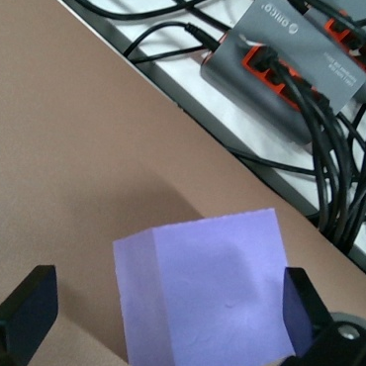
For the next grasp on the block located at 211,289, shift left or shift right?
right
